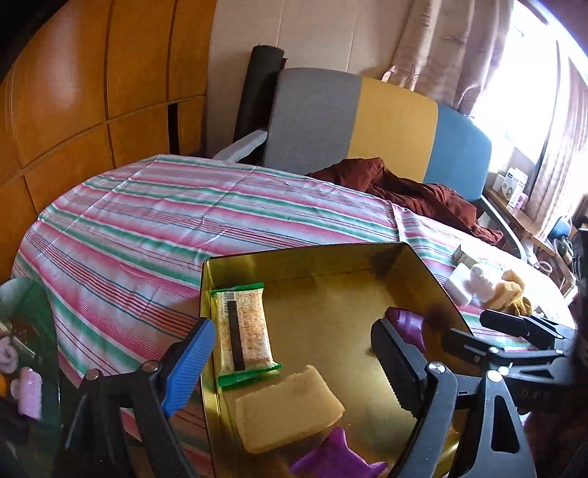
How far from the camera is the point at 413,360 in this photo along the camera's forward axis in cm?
7.6

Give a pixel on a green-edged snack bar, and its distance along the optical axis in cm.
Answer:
(244, 331), 21.1 cm

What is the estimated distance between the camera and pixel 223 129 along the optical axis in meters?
1.199

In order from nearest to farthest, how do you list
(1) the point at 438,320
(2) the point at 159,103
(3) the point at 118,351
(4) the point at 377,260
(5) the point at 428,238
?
(3) the point at 118,351
(1) the point at 438,320
(4) the point at 377,260
(5) the point at 428,238
(2) the point at 159,103

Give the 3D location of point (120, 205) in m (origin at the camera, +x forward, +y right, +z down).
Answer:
(0.383, -0.381, -0.115)

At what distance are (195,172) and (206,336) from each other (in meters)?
0.516

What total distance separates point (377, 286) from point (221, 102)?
4.501 feet

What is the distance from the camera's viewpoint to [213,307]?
0.229 metres

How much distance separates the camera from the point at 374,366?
21.7 centimetres

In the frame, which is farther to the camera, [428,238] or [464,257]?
[428,238]

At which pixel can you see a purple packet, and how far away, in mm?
(404,324), 222 mm

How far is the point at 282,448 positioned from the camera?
147mm

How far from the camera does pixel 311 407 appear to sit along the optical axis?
139 millimetres

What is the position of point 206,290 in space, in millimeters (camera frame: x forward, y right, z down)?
(224, -90, 35)

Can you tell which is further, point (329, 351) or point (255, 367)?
point (329, 351)

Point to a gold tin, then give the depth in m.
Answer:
(294, 254), 0.266 m

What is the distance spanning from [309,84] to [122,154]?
850mm

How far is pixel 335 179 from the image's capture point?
59.8cm

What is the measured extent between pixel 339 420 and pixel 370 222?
0.354 metres

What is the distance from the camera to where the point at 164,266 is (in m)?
0.285
